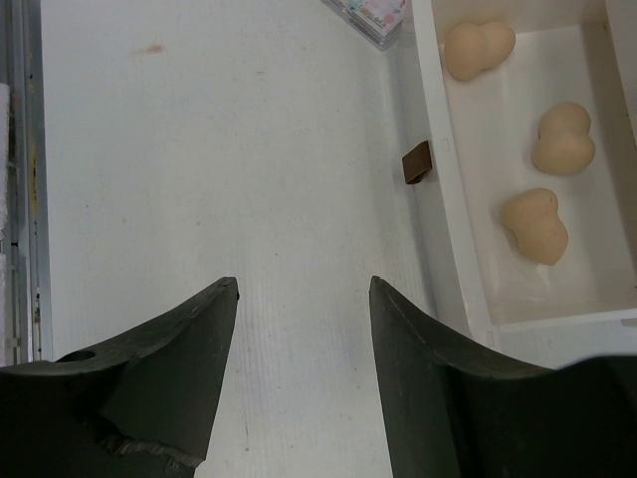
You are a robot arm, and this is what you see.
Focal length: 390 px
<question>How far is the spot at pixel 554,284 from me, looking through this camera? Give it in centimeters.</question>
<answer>Roughly 29.7 centimeters from the viewpoint.</answer>
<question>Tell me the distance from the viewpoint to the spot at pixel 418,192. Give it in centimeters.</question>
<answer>I'd estimate 30.8 centimeters.</answer>
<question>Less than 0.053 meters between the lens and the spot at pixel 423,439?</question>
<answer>no</answer>
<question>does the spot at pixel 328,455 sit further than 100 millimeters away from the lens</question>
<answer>yes</answer>
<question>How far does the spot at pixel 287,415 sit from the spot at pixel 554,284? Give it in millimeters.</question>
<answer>My estimate is 230 millimeters.</answer>
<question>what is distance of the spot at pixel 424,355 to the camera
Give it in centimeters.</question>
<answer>The spot at pixel 424,355 sits about 7.9 centimeters away.</answer>
